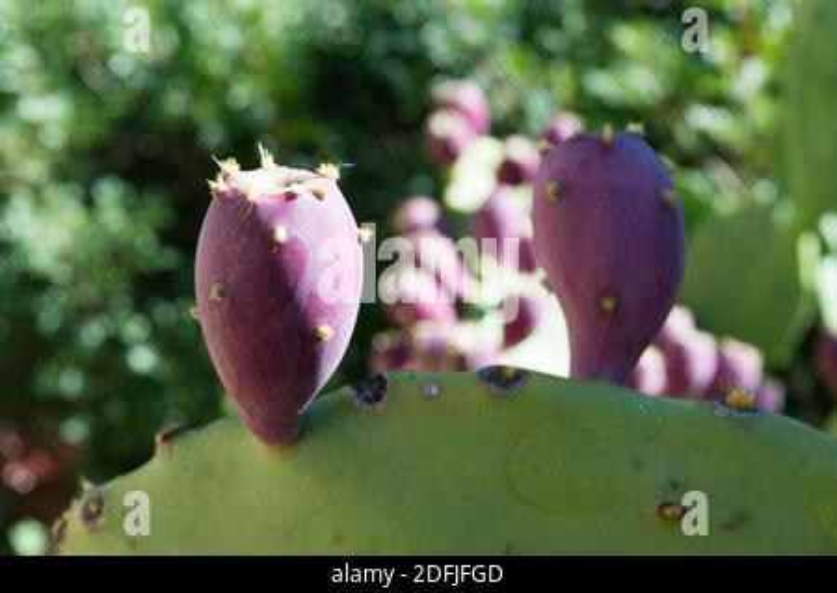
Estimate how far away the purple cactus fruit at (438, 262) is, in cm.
86.2
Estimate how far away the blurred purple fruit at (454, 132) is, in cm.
97.2
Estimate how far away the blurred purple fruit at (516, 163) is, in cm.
88.4
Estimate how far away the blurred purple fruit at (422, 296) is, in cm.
84.1
